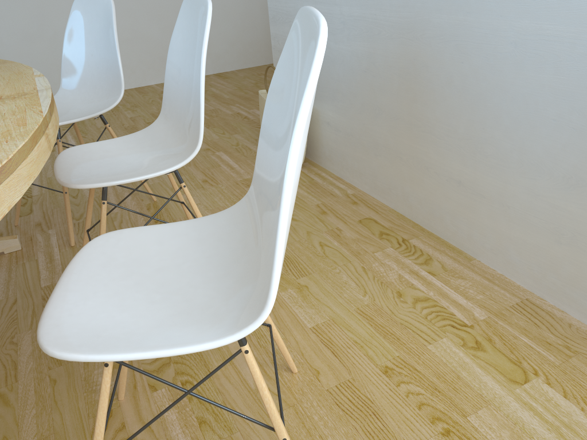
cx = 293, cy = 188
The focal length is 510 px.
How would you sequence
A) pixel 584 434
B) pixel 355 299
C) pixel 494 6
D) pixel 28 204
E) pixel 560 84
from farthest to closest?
pixel 28 204 → pixel 355 299 → pixel 494 6 → pixel 560 84 → pixel 584 434

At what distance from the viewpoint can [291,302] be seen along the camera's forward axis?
5.15 feet

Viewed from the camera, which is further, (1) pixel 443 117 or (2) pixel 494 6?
(1) pixel 443 117

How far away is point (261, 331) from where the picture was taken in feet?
4.79

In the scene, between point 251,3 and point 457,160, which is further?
point 251,3

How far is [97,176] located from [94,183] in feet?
0.36

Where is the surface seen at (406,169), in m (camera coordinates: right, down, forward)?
(0.43, -0.07, 1.93)

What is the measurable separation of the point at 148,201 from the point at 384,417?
1.54 m

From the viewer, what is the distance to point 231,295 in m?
0.86

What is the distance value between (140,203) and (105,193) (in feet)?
3.08

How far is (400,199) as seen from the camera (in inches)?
79.1

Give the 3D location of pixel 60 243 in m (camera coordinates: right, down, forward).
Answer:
(-0.94, 0.22, 2.04)

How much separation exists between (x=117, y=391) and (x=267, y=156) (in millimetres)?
771

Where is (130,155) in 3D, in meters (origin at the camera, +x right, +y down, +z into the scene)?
(-0.51, -0.10, 1.59)

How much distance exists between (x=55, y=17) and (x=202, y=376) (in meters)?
3.82

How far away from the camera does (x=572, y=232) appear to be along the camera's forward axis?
134 centimetres

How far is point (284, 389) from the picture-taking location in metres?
1.26

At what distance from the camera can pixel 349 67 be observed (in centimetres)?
210

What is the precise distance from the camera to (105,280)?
3.06ft

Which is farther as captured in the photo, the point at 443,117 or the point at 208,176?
the point at 208,176

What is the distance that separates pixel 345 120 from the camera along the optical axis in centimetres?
223

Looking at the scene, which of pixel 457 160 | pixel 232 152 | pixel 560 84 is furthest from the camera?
pixel 232 152

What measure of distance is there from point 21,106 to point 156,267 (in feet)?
1.55
